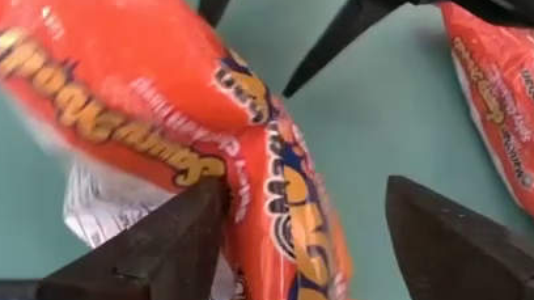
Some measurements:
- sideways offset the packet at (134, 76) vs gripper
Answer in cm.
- left by 4.2 centimetres
